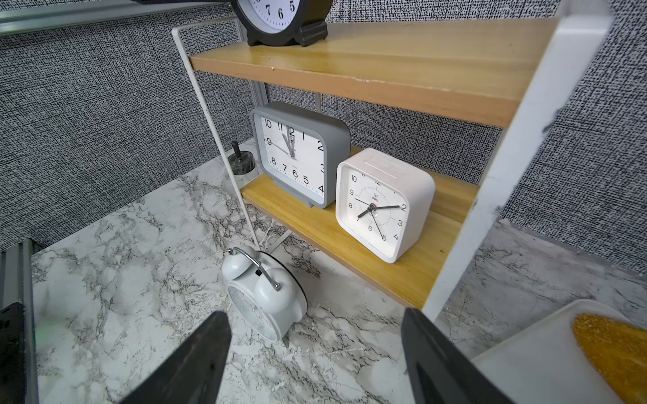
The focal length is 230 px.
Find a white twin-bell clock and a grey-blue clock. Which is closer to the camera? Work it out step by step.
White twin-bell clock: at (266, 297), depth ≈ 26.6 cm
Grey-blue clock: at (298, 154), depth ≈ 29.8 cm
Compare the depths: 26.6 < 29.8
Answer: white twin-bell clock
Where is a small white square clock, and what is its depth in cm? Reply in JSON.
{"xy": [381, 206], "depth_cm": 21.9}
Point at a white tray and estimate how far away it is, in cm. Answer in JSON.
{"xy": [525, 367], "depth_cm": 29.0}
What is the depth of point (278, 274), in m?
0.28
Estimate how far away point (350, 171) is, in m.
0.23
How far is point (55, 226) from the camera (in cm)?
60.4
